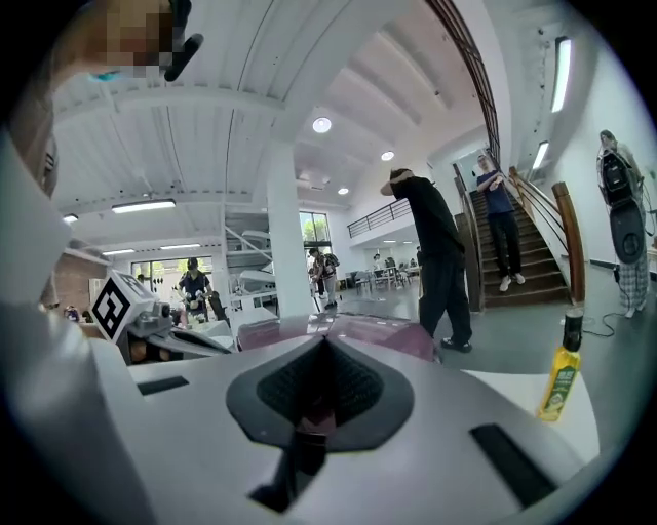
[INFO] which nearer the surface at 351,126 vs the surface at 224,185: the surface at 224,185
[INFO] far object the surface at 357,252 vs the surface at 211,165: the surface at 357,252
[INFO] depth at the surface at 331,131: 4.63 metres
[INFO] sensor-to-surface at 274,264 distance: 1.40 metres
